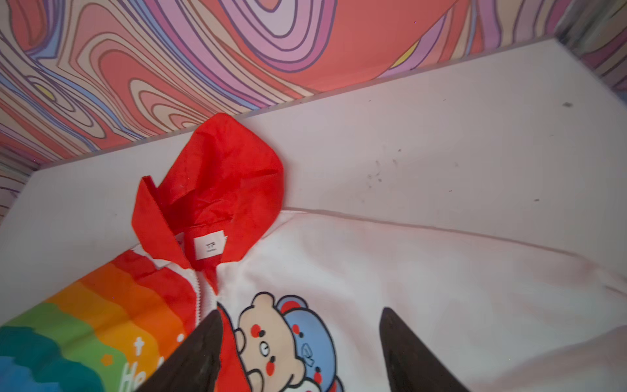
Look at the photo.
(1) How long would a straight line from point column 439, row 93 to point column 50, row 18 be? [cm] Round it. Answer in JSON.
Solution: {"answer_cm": 62}
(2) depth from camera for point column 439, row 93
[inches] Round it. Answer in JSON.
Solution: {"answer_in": 14}
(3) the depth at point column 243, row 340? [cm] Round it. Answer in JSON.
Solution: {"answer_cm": 25}
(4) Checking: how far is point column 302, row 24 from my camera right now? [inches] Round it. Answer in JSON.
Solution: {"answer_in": 14}
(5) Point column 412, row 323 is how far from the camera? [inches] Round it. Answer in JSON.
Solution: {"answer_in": 9}
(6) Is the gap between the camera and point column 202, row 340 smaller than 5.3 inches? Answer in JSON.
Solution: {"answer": true}
